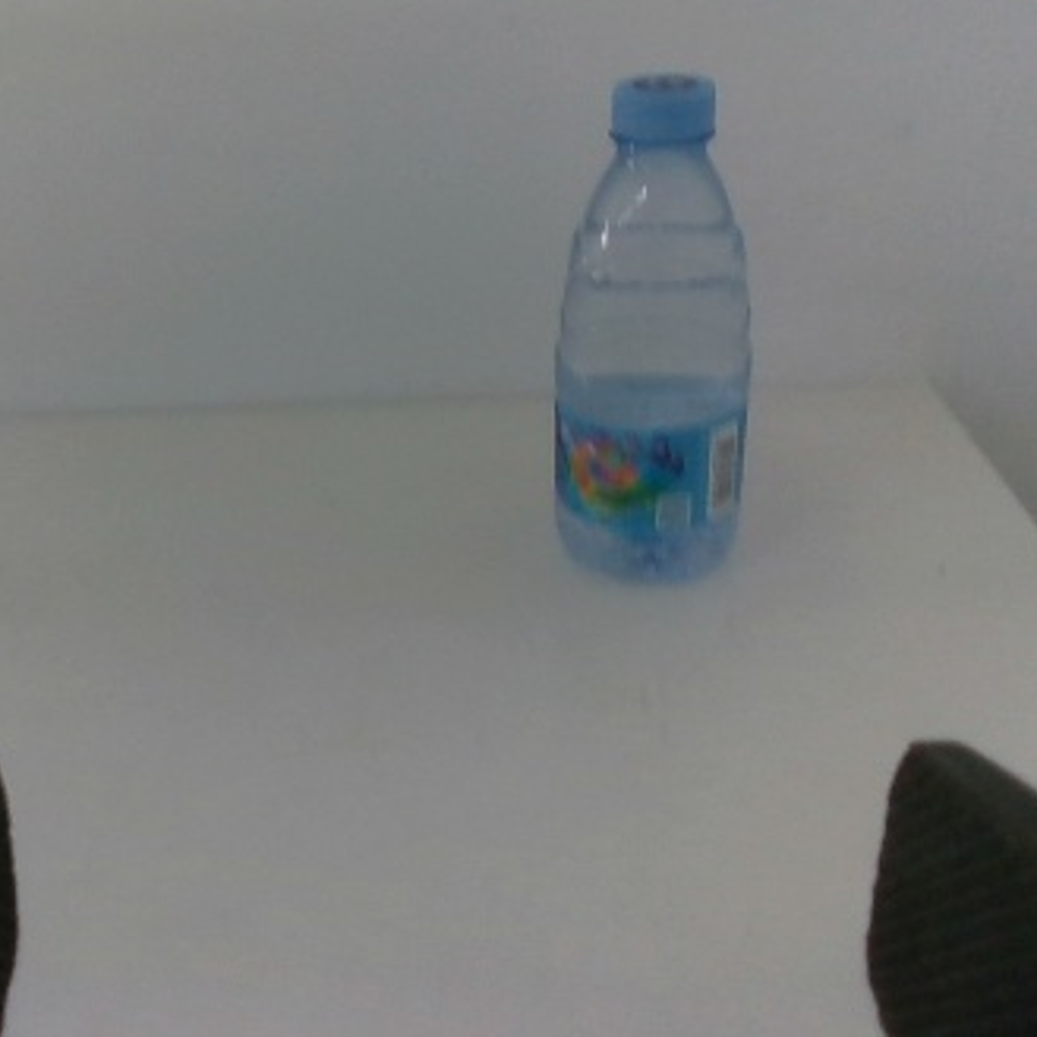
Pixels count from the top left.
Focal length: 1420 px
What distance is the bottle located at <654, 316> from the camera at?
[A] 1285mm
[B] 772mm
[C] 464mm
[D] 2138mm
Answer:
[C] 464mm
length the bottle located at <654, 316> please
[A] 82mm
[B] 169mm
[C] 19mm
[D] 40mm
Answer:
[B] 169mm
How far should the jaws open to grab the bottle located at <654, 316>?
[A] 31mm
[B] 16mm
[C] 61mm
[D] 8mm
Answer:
[C] 61mm
